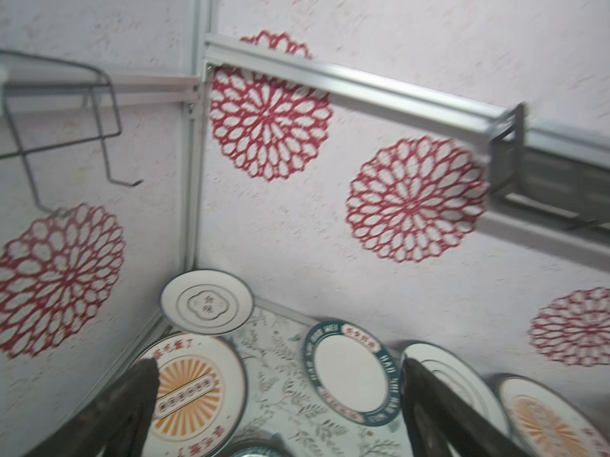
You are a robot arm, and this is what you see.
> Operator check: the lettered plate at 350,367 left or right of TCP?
Right
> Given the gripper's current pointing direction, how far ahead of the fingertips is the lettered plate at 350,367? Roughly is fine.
25 centimetres
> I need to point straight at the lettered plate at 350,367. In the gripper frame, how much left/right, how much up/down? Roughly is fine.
Right 14 centimetres and down 34 centimetres
